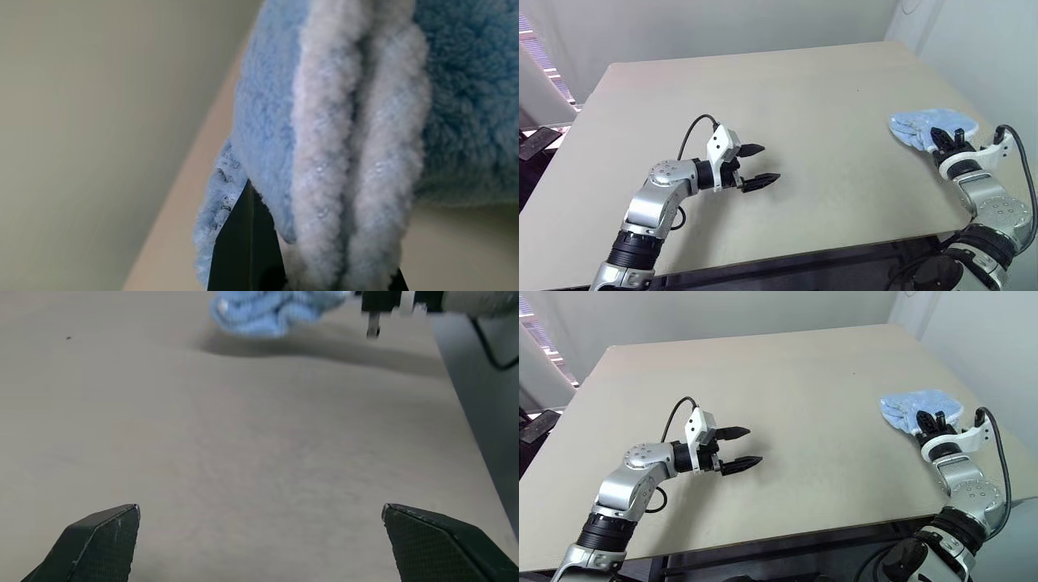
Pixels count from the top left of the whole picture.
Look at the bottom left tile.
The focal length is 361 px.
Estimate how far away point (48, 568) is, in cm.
6.5
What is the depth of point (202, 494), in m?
0.235
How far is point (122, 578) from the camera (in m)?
0.089
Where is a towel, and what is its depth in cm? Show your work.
Pixel: (275, 299)
Edges: (212, 303), (342, 303)
Span in the image = 342 − 212 = 130 px
Actual span ≈ 13.8 cm
Distance from the camera = focal length × actual span ÷ span in the image = 361 × 13.8 ÷ 130 = 38.3 cm
